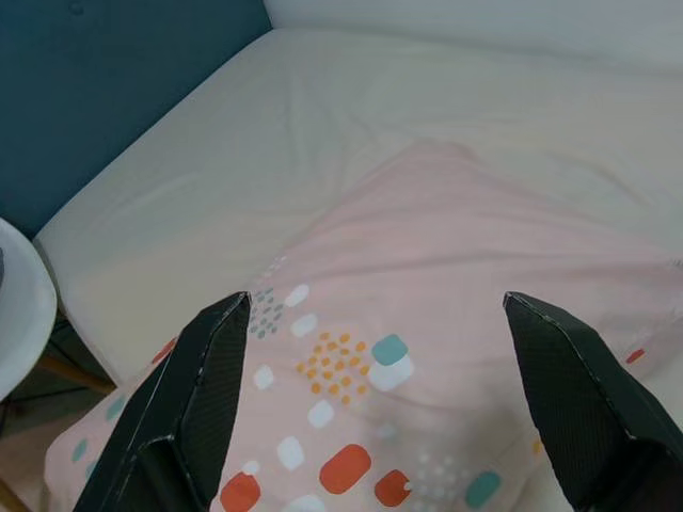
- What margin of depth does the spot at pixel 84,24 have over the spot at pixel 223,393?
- Approx. 81.0cm.
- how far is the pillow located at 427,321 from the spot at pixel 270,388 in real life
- Approx. 12.1cm.
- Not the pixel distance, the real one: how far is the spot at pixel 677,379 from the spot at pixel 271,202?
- Approx. 62.3cm.
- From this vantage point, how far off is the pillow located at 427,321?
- Approx. 30.6cm.
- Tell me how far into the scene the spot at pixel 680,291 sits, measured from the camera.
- Approx. 29.9cm.
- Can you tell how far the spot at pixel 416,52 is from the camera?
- Approx. 89.1cm.
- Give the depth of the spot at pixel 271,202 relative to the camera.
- Approx. 79.1cm.
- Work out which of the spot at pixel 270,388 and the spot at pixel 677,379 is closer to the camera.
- The spot at pixel 270,388.
